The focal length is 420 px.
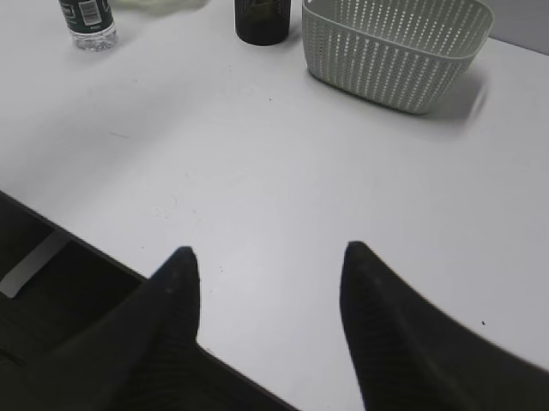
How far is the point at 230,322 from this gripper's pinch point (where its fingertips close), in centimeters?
23.4

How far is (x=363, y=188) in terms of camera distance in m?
0.426

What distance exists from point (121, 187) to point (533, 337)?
38.6cm

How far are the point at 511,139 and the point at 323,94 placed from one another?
0.218 m

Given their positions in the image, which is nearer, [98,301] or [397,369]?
[397,369]

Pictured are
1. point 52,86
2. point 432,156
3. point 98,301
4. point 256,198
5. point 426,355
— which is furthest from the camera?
point 98,301

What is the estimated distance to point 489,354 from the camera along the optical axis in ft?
0.227

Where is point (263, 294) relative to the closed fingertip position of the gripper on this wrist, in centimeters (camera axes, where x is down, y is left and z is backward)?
(6.3, 0.9, -23.1)

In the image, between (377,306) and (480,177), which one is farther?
(480,177)

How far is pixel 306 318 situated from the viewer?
341mm

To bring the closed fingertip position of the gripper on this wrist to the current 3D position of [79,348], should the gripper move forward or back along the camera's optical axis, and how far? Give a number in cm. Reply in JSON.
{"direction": "back", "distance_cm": 4.9}

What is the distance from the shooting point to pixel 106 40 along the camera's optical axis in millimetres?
559

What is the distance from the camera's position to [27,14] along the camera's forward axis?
611mm

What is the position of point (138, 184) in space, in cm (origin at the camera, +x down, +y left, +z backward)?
(-0.5, 13.8, -42.3)

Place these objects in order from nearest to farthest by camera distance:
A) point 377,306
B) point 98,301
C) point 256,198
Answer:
point 377,306, point 256,198, point 98,301

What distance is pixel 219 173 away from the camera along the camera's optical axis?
43.4 centimetres

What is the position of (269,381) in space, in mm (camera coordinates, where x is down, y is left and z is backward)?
(141, 5, -311)

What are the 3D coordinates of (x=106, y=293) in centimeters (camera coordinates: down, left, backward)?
(26.8, 43.7, -109.5)

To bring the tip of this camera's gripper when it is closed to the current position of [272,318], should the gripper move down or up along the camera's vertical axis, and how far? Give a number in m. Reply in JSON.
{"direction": "down", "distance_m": 0.078}

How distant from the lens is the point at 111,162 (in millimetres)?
441

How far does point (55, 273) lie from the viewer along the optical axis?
3.686 feet

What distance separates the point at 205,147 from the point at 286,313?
8.05 inches

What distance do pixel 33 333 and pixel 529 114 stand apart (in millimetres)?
1120

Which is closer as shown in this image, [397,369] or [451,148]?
[397,369]

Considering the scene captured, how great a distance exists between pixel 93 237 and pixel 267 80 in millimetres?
282

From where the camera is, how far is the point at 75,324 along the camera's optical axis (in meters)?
1.042

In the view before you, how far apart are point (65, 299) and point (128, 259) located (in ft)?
2.776
